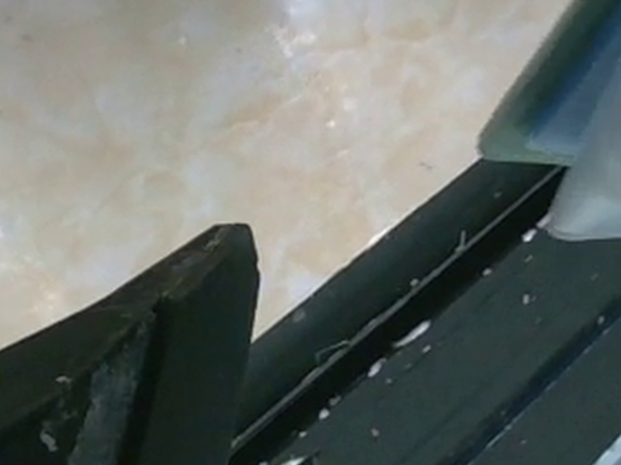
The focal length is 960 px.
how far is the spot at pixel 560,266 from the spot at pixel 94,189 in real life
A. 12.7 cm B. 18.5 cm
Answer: B
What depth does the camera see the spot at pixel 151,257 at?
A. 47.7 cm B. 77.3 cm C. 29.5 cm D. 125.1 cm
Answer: C
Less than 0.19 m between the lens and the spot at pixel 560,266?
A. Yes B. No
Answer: B
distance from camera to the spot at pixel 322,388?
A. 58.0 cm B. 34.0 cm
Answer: B
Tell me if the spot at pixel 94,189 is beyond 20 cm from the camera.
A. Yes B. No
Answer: A
